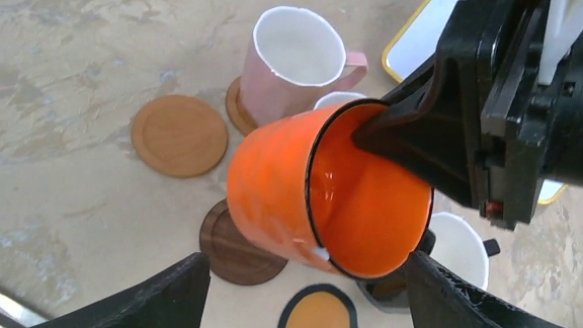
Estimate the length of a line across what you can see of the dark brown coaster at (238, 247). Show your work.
Actual size ≈ 8.2 cm
Edges: (203, 221), (266, 281)
Apparent size = sqrt((266 - 203)^2 + (281 - 221)^2) = 87 px
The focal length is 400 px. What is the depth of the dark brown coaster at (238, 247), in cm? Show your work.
Depth = focal length * actual size / apparent size = 400 * 8.2 / 87 = 37.7 cm
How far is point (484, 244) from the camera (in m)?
0.360
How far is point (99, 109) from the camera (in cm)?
37.5
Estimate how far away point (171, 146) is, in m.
0.383
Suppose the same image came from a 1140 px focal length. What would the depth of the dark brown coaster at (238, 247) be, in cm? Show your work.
Depth = focal length * actual size / apparent size = 1140 * 8.2 / 87 = 107.4 cm
